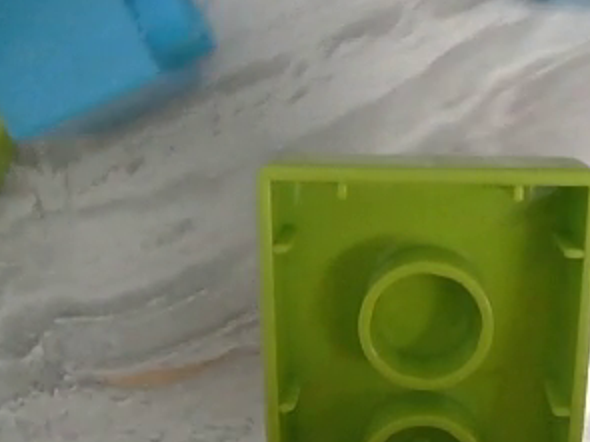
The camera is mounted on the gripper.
A straight line from the held lime brick at column 429, row 433 to the spot at column 269, row 49 would be 7 cm long.
The distance between the lens and the spot at column 269, row 49 is 13 cm.
Relative to the camera, the spot at column 261, row 213 sits at a depth of 7 cm.
